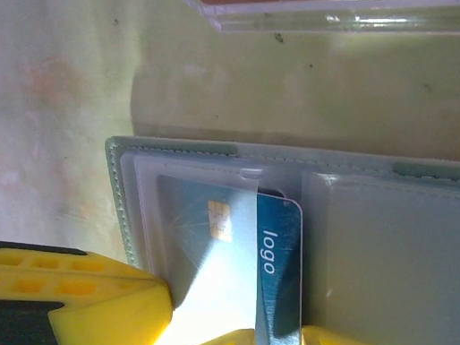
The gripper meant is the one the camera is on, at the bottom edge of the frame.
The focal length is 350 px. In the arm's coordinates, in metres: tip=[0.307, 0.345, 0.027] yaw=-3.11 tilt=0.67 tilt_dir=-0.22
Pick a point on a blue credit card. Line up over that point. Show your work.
Blue credit card: at (280, 252)
Spot straight below the gripper: (281, 340)
Error right in the picture ≈ 0.000 m
Error up in the picture ≈ 0.026 m
Picture right, in the arm's axes = (cos(yaw), sin(yaw)) = (cos(-3.11), sin(-3.11)) = (-1.000, -0.032)
Picture up, in the arm's axes = (-sin(yaw), cos(yaw)) = (0.032, -1.000)
Move = error right × picture right + error up × picture up = 0.000 × (-1.000, -0.032) + 0.026 × (0.032, -1.000) = (0.001, -0.026) m
Goal = tip + move = (0.307, 0.345) + (0.001, -0.026) = (0.308, 0.319) m
Length of the move = √(0.001² + (-0.026)²) = 0.026 m
Lined up before moving (within 0.02 m)? 0.026 ≥ 0.02, so no
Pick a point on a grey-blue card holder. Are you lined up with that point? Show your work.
Grey-blue card holder: at (430, 261)
Spot straight below the gripper: (281, 340)
Error right in the picture ≈ 0.033 m
Error up in the picture ≈ 0.028 m
Picture right, in the arm's axes = (cos(yaw), sin(yaw)) = (cos(-3.11), sin(-3.11)) = (-1.000, -0.032)
Picture up, in the arm's axes = (-sin(yaw), cos(yaw)) = (0.032, -1.000)
Move = error right × picture right + error up × picture up = 0.033 × (-1.000, -0.032) + 0.028 × (0.032, -1.000) = (-0.032, -0.029) m
Goal = tip + move = (0.307, 0.345) + (-0.032, -0.029) = (0.275, 0.316) m
Length of the move = √((-0.032)² + (-0.029)²) = 0.043 m
Lined up (within 0.02 m)? 0.043 ≥ 0.02, so no
